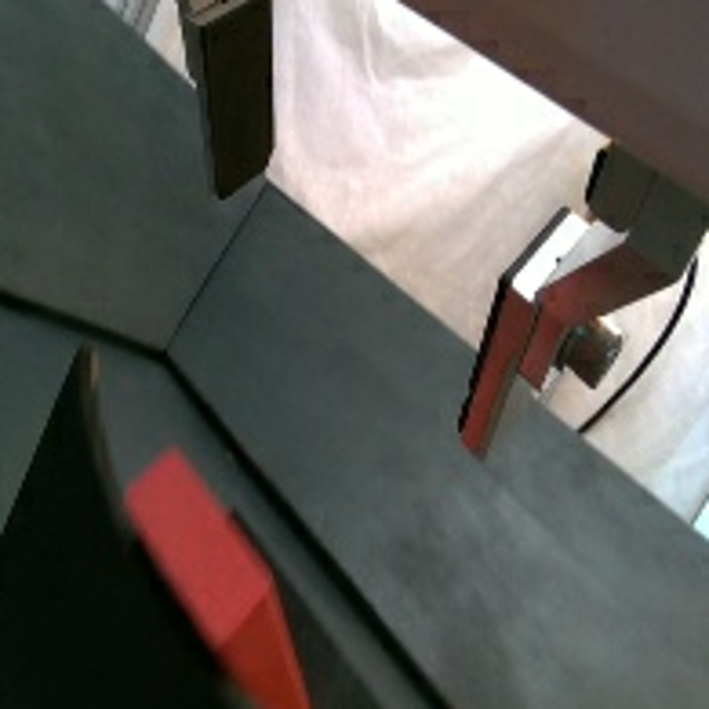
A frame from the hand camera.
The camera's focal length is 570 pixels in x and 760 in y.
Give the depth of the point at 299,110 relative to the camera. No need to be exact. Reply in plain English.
Estimated at 72 cm.
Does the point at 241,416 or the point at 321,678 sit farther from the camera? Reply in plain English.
The point at 241,416 is further away.
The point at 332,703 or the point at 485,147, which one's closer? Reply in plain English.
Should be the point at 332,703.
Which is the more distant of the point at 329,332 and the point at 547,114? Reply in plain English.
The point at 547,114 is deeper.
